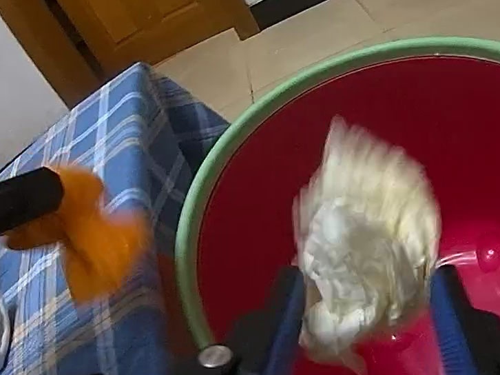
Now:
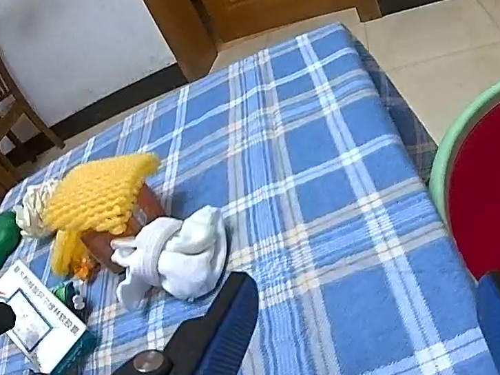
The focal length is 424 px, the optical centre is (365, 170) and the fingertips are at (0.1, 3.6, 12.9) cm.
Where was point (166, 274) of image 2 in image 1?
out of view
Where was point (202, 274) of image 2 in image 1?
out of view
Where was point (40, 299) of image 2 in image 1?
out of view
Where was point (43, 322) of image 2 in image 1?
out of view
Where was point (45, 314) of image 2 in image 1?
out of view
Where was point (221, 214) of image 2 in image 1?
[4, 294]
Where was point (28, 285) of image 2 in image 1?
out of view
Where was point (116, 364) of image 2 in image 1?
out of view
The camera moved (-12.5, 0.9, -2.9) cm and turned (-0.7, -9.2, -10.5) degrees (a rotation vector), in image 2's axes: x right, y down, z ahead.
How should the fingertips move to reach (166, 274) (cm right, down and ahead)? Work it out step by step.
Match in image 1: out of view, so can't triangulate
Depth ~ 22.1 cm
Right of the camera ~ -11.5 cm
Down from the camera ~ 6.0 cm
From the fingertips = (right, down, depth) - fingertips = (-11.5, 6.0, 22.1) - (0.1, 3.6, 12.9) = (-11.6, 2.4, 9.2) cm
Between the fingers? no
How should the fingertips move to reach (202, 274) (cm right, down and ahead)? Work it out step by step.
Match in image 1: out of view, so can't triangulate
Depth ~ 22.7 cm
Right of the camera ~ -9.4 cm
Down from the camera ~ 6.0 cm
From the fingertips = (right, down, depth) - fingertips = (-9.4, 6.0, 22.7) - (0.1, 3.6, 12.9) = (-9.5, 2.4, 9.8) cm
Between the fingers? no
